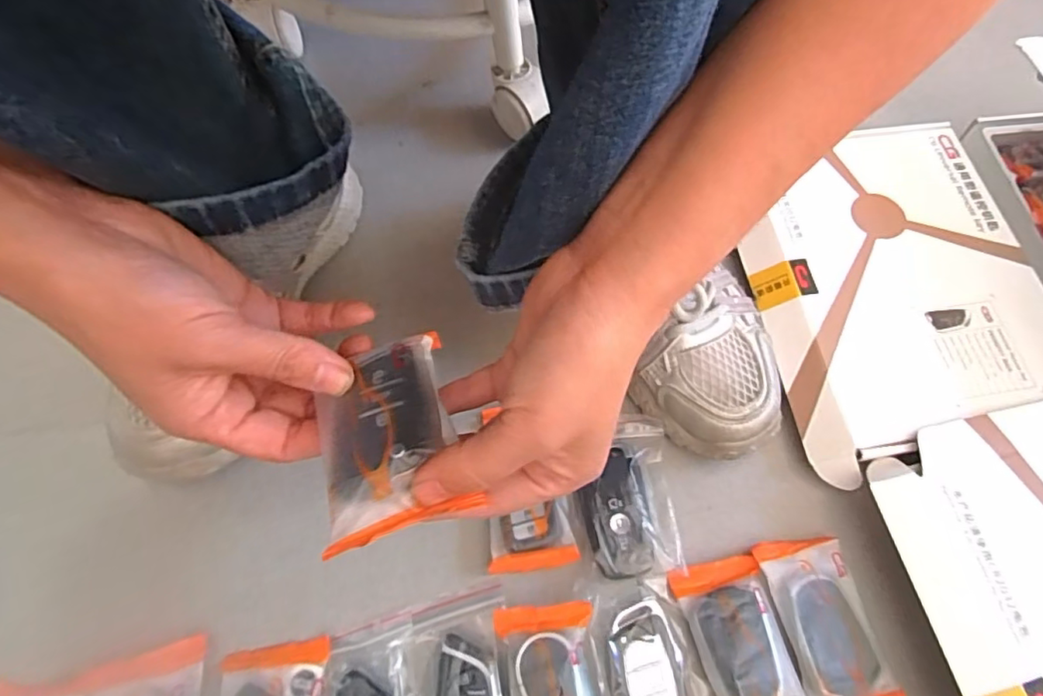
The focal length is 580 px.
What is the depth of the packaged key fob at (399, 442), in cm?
23.1
